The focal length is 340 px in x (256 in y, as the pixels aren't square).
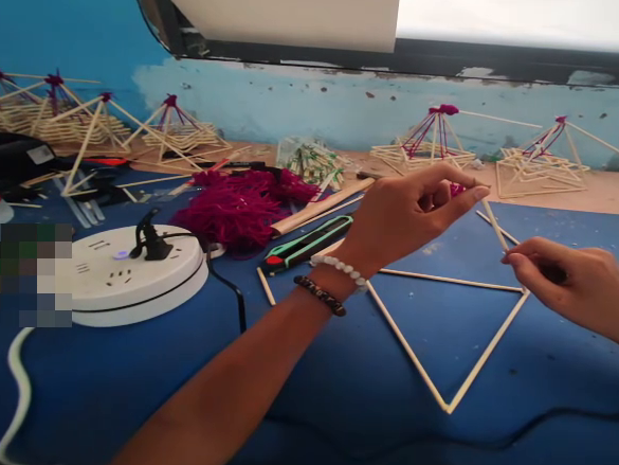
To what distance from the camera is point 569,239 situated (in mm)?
435

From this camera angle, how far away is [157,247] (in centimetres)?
36.9

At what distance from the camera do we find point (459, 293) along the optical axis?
362mm

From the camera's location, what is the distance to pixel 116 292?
0.35m

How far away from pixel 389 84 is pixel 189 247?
22.31 inches

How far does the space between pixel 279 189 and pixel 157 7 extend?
53.1 cm

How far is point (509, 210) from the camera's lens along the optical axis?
0.51 m

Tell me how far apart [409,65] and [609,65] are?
0.39 meters

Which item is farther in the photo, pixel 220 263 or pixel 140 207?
pixel 140 207

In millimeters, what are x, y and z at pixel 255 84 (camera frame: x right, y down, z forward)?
(-113, -421, 721)

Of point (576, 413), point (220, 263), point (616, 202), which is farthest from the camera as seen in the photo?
point (616, 202)

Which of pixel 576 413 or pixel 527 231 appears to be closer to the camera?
pixel 576 413

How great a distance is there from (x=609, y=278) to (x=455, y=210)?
142 millimetres

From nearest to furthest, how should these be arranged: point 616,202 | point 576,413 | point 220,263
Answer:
point 576,413 < point 220,263 < point 616,202

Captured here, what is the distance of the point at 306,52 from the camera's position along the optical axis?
2.081 feet

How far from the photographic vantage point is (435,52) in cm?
56.4

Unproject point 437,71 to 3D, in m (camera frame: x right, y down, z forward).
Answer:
(0.252, -0.425, 0.597)

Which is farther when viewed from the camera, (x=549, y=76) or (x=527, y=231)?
(x=549, y=76)

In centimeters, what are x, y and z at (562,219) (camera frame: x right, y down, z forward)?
(40.4, -2.5, 47.1)

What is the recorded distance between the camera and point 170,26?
66.8cm

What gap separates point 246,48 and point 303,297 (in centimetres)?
68.1

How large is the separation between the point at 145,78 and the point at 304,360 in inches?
33.17

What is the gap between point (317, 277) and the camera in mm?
283
